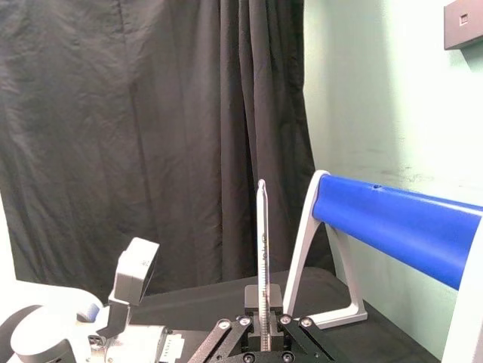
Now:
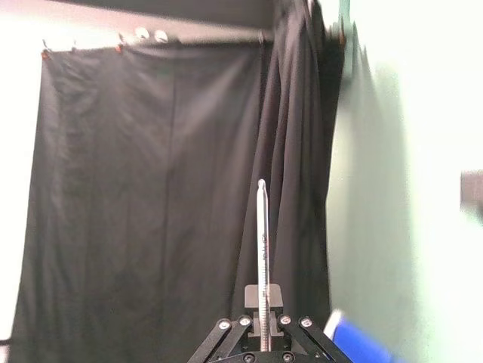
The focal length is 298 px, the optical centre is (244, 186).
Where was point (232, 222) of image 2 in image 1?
[208, 127]
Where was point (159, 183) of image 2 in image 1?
[123, 100]
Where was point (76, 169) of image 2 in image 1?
[29, 101]
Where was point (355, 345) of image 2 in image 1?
[338, 189]
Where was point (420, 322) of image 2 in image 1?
[406, 185]
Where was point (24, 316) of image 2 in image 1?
[23, 257]
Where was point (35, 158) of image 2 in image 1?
out of view
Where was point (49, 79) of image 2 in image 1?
out of view
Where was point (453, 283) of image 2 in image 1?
[438, 136]
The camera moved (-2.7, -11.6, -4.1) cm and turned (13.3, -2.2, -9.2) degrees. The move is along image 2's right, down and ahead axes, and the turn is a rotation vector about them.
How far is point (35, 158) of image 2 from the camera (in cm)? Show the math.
Match in image 1: out of view, so can't triangulate
Depth: about 141.0 cm
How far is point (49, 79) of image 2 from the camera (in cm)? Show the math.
Match in image 1: out of view, so can't triangulate
Depth: about 145.9 cm
